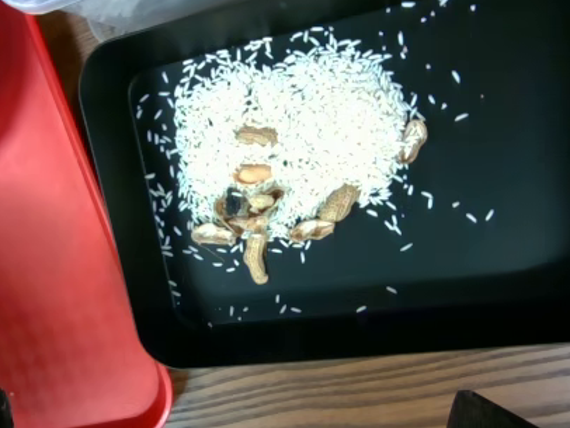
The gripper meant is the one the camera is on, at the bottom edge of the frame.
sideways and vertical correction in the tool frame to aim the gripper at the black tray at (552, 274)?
right 17.5 centimetres, down 4.5 centimetres
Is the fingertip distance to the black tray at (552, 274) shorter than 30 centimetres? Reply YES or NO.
YES
